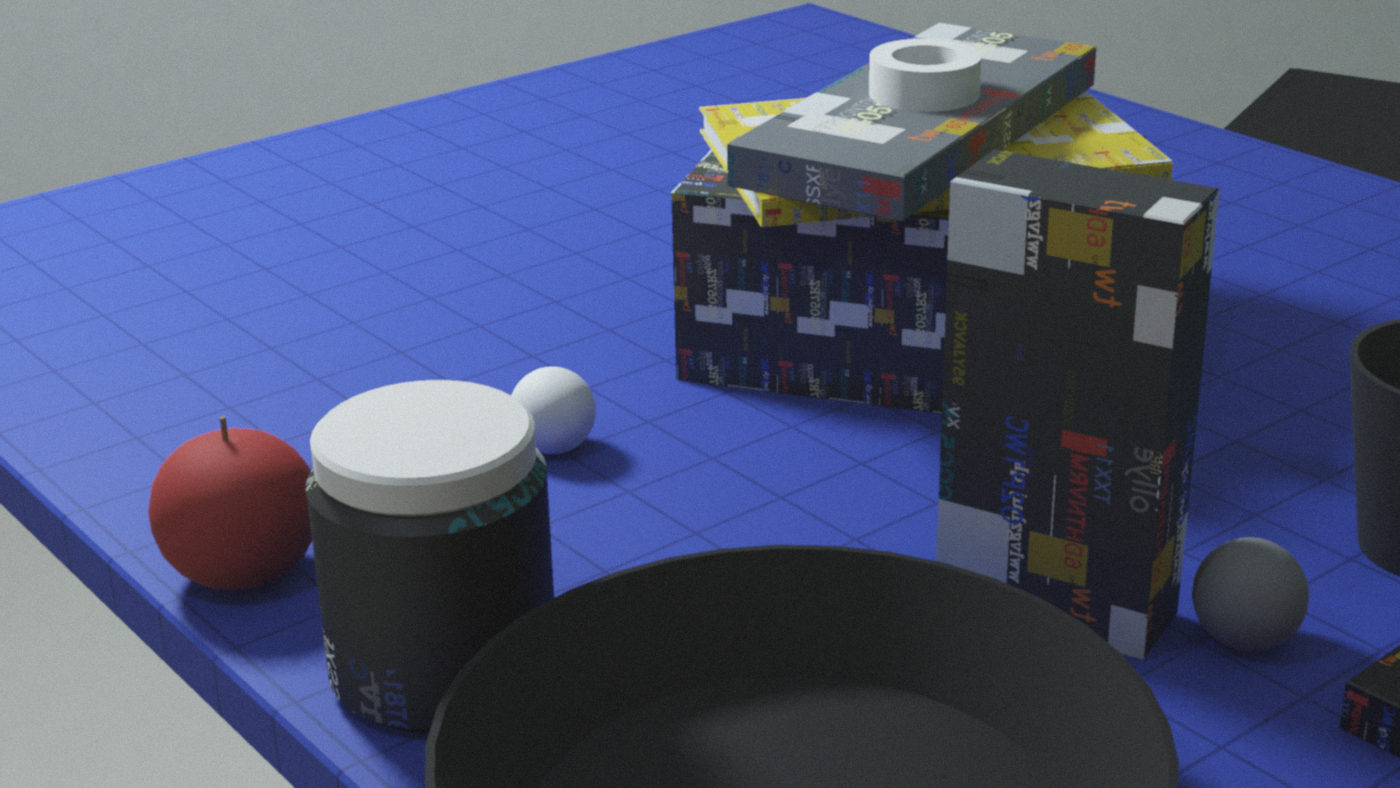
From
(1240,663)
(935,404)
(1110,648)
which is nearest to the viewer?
(1110,648)

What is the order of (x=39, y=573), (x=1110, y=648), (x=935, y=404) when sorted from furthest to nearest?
1. (x=39, y=573)
2. (x=935, y=404)
3. (x=1110, y=648)

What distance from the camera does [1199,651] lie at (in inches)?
30.75

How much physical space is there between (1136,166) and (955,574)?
0.905 feet

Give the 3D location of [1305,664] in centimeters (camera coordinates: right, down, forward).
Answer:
(22.7, 10.2, 77.2)

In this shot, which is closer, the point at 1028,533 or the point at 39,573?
the point at 1028,533

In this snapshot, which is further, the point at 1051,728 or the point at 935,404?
the point at 935,404

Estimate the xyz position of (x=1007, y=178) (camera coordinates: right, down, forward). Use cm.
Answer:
(11.0, -7.7, 73.7)

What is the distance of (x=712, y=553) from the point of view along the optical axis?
76.5 cm

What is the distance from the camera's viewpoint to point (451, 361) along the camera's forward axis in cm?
102.4

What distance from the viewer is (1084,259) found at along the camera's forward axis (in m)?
0.722

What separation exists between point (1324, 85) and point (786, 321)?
1.168m

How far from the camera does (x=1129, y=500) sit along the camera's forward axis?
75.1 centimetres

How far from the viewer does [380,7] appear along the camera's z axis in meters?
3.378

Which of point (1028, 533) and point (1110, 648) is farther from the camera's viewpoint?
point (1028, 533)

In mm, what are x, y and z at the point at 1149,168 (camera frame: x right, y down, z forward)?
(206, -103, 941)

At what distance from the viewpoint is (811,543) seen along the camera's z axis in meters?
0.858

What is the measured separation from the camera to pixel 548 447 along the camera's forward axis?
0.919m

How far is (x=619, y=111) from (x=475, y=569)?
2.303 ft

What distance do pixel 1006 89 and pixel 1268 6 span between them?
118.15 inches

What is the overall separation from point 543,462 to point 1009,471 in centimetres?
17.6

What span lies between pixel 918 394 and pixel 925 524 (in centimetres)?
10.6

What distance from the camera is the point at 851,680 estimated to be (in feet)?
2.496
